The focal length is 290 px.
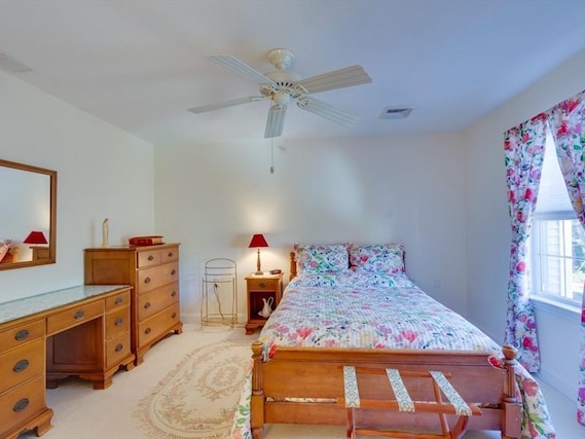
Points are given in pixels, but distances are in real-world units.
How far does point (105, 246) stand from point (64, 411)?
62.0 inches

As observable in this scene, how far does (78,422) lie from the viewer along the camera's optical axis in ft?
6.98

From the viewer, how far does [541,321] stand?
99.3 inches

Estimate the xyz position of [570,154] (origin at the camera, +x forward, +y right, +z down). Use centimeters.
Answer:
(209, 204, -48)

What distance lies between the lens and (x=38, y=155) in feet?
8.64

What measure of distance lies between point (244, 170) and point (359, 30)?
2691 millimetres

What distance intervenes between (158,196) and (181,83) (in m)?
2.28

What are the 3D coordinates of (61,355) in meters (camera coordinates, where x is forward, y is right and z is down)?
(2.62, -2.03, 1.20)

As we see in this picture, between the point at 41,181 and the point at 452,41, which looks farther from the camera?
the point at 41,181

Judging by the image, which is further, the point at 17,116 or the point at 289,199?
the point at 289,199

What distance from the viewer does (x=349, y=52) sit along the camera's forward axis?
2.05m

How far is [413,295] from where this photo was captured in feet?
9.16

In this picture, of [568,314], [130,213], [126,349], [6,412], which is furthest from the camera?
[130,213]

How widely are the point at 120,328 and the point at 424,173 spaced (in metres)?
3.98

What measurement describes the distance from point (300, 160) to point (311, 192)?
48cm

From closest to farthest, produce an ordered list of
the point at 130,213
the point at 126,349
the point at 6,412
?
the point at 6,412, the point at 126,349, the point at 130,213

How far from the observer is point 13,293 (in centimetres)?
238

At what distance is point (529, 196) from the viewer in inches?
101

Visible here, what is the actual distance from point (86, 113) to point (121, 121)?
1.11ft

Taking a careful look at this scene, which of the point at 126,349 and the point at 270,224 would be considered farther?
the point at 270,224

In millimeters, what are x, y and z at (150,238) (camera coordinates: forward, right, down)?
(3510, -1683, 220)

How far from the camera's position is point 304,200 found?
411 cm

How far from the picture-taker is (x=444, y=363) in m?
1.71
